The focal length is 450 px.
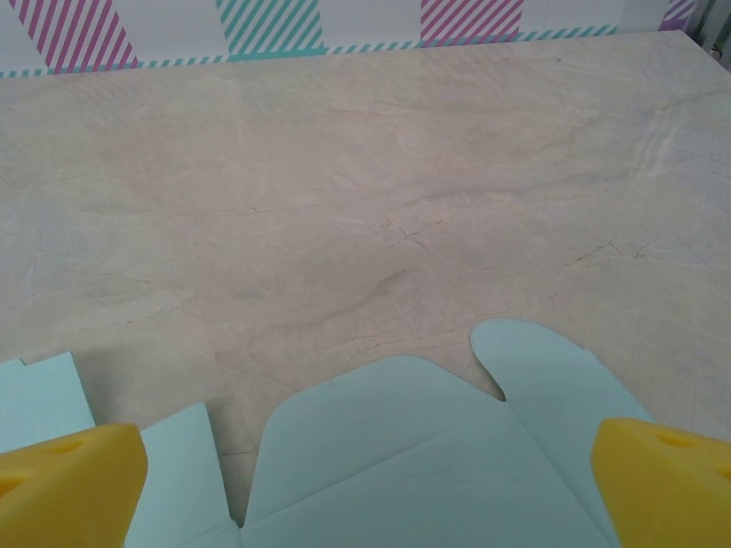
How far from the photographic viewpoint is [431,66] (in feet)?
1.150

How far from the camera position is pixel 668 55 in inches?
13.26

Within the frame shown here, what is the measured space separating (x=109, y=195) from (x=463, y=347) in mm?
227

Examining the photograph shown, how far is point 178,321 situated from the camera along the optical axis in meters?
0.206

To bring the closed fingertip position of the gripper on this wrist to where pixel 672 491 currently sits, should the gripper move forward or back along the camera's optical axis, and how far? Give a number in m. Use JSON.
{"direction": "back", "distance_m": 0.022}

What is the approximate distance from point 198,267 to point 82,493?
161mm

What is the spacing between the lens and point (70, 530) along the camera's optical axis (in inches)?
2.82

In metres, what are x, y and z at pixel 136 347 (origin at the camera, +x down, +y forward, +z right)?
(0.032, 0.198, -0.099)

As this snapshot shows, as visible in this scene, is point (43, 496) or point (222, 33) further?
point (222, 33)

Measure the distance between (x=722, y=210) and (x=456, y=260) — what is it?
0.142 meters

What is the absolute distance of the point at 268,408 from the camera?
176mm

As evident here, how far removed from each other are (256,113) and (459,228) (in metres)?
0.180

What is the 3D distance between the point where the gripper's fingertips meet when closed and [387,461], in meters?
0.074

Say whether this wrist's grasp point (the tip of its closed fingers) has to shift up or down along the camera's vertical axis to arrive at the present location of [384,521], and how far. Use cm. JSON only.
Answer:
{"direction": "down", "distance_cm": 4.6}

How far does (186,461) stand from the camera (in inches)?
6.39

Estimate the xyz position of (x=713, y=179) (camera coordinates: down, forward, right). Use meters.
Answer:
(-0.053, 0.244, 0.194)

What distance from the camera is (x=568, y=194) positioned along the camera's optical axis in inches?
9.59

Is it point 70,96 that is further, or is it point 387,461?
point 70,96

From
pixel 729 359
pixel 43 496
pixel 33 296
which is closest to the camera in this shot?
pixel 43 496

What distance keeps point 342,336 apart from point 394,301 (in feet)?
0.096

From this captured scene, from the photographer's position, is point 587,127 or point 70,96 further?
point 70,96

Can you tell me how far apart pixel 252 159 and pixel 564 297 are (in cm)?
20.0

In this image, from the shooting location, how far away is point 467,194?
24.9 centimetres

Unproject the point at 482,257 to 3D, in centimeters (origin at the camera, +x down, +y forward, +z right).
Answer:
(-0.9, 21.9, 6.0)

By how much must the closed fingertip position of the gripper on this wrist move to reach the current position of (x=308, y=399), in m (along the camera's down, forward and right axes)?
(0.014, 0.084, -0.022)

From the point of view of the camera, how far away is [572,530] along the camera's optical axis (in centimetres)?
14.1

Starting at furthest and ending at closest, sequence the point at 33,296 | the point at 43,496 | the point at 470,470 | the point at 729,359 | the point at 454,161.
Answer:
1. the point at 454,161
2. the point at 33,296
3. the point at 729,359
4. the point at 470,470
5. the point at 43,496
